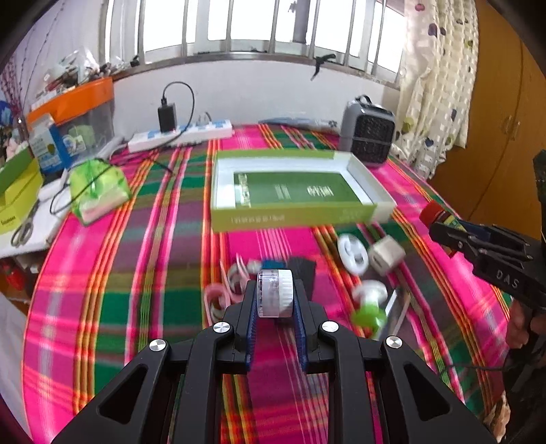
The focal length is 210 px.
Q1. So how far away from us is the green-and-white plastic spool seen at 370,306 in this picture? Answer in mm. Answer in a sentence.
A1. The distance between the lens and the green-and-white plastic spool seen at 370,306 is 149 millimetres.

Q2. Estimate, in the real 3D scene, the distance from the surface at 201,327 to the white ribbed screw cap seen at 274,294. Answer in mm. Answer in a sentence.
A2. Measured point to point, the surface at 201,327 and the white ribbed screw cap seen at 274,294 are 93 millimetres apart.

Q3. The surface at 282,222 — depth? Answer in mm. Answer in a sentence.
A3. The distance between the lens and the surface at 282,222 is 237 millimetres.

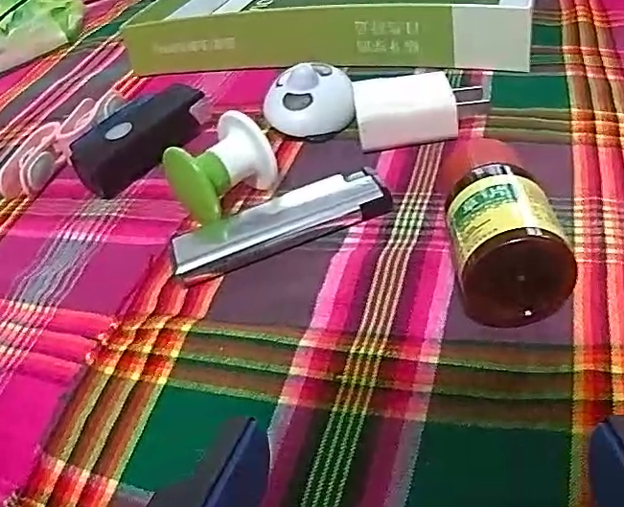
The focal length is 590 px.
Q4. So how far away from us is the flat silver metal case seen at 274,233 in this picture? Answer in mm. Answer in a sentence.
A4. The distance between the lens and the flat silver metal case seen at 274,233 is 196 millimetres.

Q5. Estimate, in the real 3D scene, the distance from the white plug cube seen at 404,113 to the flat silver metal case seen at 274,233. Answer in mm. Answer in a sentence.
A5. Measured point to point, the white plug cube seen at 404,113 and the flat silver metal case seen at 274,233 are 71 millimetres apart.

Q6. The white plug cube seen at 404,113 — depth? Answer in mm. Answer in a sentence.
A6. The distance between the lens and the white plug cube seen at 404,113 is 221 millimetres.

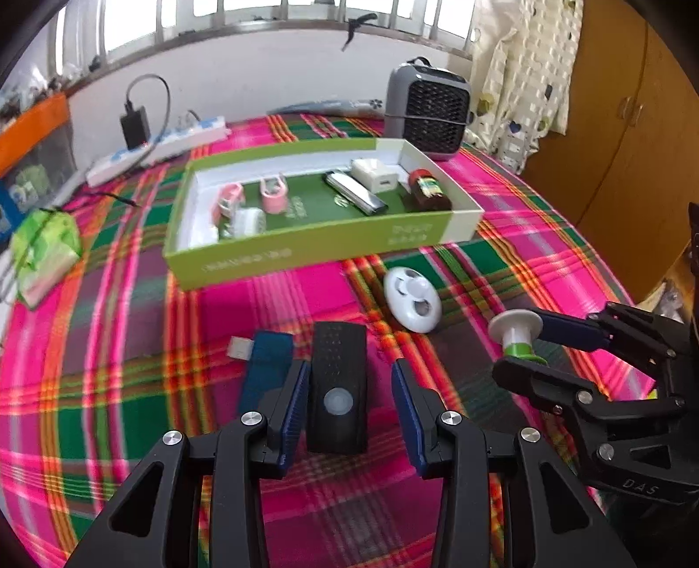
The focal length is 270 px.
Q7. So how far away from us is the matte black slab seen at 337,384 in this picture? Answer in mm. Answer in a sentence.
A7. The distance between the lens and the matte black slab seen at 337,384 is 111 millimetres.

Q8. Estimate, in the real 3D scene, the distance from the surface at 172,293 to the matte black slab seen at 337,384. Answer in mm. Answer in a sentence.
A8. Measured point to point, the surface at 172,293 and the matte black slab seen at 337,384 are 134 millimetres apart.

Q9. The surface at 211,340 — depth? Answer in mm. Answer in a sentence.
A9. The distance between the lens and the surface at 211,340 is 142 millimetres.

